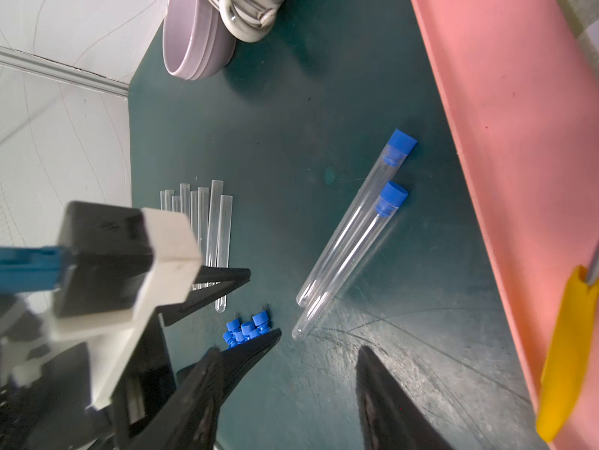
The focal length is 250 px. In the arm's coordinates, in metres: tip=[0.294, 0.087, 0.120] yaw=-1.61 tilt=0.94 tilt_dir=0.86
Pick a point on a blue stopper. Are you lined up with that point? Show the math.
Blue stopper: pixel (394, 194)
Spot straight below the gripper: (409, 306)
Error right in the image ≈ -0.003 m
Error up in the image ≈ 0.071 m
Image right, in the arm's axes = (cos(yaw), sin(yaw)) = (cos(-1.61), sin(-1.61)) = (-0.039, -0.999)
Image up, in the arm's axes = (-sin(yaw), cos(yaw)) = (0.999, -0.039)
Move = error right * image right + error up * image up = -0.003 * (-0.039, -0.999) + 0.071 * (0.999, -0.039) = (0.071, 0.000) m
Target = tip + move = (0.294, 0.087) + (0.071, 0.000) = (0.365, 0.087) m
Distance to move = sqrt(0.071^2 + 0.000^2) = 0.071 m
Lined up (within 0.02 m)? 0.071 >= 0.02, so no
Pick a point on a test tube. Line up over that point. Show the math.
Test tube: pixel (399, 146)
Spot straight below the gripper: (409, 306)
Error right in the image ≈ 0.001 m
Error up in the image ≈ 0.102 m
Image right, in the arm's axes = (cos(yaw), sin(yaw)) = (cos(-1.61), sin(-1.61)) = (-0.039, -0.999)
Image up, in the arm's axes = (-sin(yaw), cos(yaw)) = (0.999, -0.039)
Move = error right * image right + error up * image up = 0.001 * (-0.039, -0.999) + 0.102 * (0.999, -0.039) = (0.102, -0.005) m
Target = tip + move = (0.294, 0.087) + (0.102, -0.005) = (0.396, 0.082) m
Distance to move = sqrt(0.102^2 + (-0.005)^2) = 0.102 m
Lined up to begin with (within 0.02 m)? 0.102 >= 0.02, so no
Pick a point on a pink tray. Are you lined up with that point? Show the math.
Pink tray: pixel (531, 119)
Spot straight below the gripper: (409, 306)
Error right in the image ≈ 0.065 m
Error up in the image ≈ 0.101 m
Image right, in the arm's axes = (cos(yaw), sin(yaw)) = (cos(-1.61), sin(-1.61)) = (-0.039, -0.999)
Image up, in the arm's axes = (-sin(yaw), cos(yaw)) = (0.999, -0.039)
Move = error right * image right + error up * image up = 0.065 * (-0.039, -0.999) + 0.101 * (0.999, -0.039) = (0.098, -0.069) m
Target = tip + move = (0.294, 0.087) + (0.098, -0.069) = (0.392, 0.018) m
Distance to move = sqrt(0.098^2 + (-0.069)^2) = 0.120 m
Lined up (within 0.02 m)? 0.120 >= 0.02, so no
